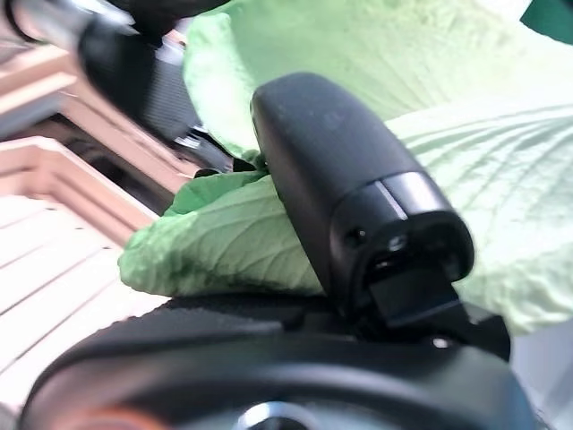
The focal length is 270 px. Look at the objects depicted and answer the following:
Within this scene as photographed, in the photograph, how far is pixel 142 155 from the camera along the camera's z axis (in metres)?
0.588

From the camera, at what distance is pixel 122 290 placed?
569 millimetres

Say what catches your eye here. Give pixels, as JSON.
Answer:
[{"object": "cabbage leaves", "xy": [474, 180]}]

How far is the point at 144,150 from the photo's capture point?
584 mm
